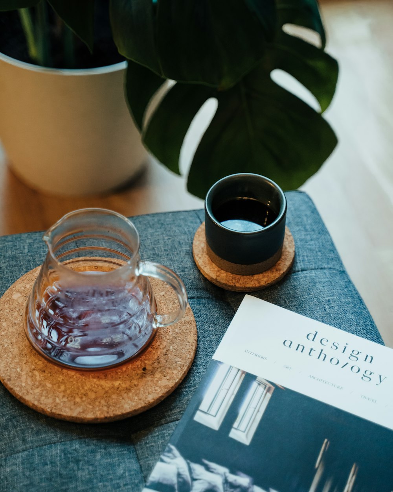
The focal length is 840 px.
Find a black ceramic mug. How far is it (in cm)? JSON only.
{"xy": [245, 222], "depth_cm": 83.7}
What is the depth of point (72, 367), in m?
0.745
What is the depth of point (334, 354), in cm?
78.1
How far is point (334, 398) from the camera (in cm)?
74.9
